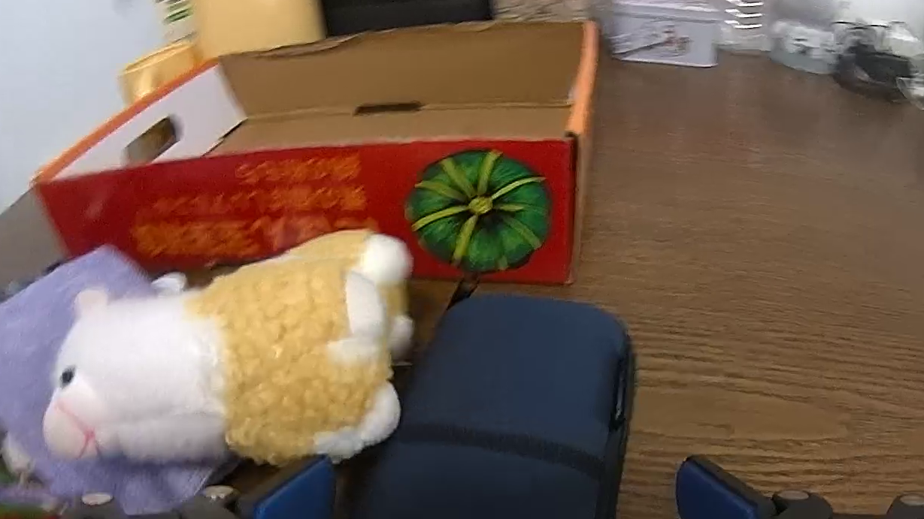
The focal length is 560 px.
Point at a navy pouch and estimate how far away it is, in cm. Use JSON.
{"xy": [483, 507], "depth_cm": 12.4}
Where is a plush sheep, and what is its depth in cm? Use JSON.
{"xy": [271, 364], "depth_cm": 13.0}
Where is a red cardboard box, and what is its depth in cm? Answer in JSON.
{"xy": [467, 191], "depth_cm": 21.8}
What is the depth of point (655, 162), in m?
0.338
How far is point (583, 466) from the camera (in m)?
0.129
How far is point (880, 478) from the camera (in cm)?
16.2
